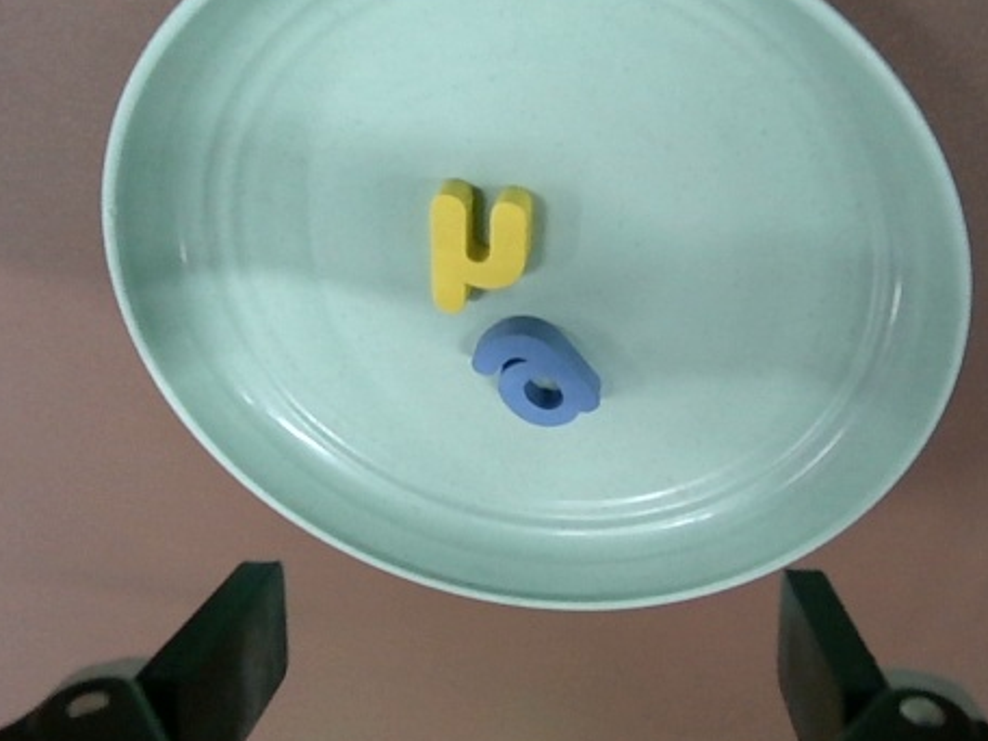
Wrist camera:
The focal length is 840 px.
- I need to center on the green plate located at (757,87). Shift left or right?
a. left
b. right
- b
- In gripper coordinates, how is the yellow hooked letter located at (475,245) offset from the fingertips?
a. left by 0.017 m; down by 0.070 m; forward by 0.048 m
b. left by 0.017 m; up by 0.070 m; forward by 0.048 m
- b
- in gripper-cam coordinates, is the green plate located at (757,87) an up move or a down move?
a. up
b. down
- a
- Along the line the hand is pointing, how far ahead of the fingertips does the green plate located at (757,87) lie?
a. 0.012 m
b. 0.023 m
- b
